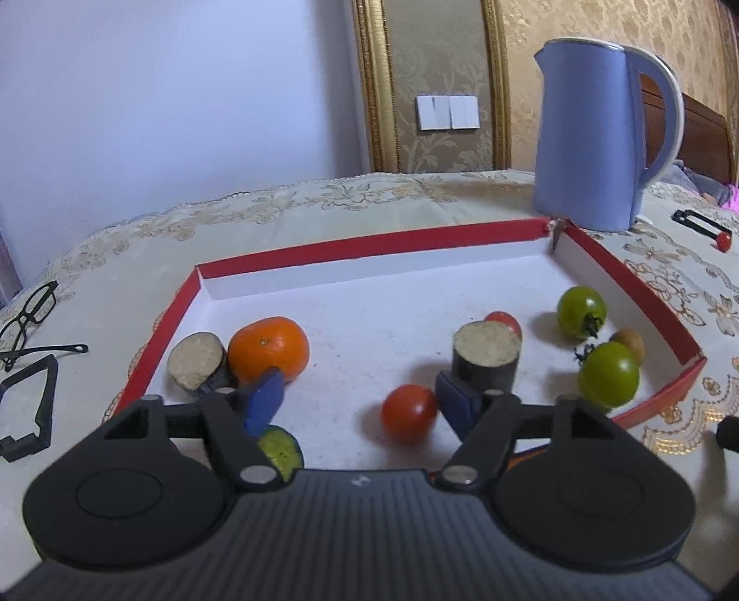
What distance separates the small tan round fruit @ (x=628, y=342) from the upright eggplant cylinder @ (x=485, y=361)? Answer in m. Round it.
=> Straight line: 0.10 m.
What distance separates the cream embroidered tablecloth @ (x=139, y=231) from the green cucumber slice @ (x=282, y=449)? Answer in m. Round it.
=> Straight line: 0.53 m.
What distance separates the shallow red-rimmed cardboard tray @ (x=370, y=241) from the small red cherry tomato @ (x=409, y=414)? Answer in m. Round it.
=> Straight line: 0.16 m.
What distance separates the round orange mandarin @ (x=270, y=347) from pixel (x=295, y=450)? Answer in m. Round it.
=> Straight line: 0.06 m.
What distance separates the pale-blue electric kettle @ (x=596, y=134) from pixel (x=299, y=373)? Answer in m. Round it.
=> Straight line: 0.38 m.
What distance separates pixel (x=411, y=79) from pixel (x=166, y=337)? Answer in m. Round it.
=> Straight line: 0.79 m.
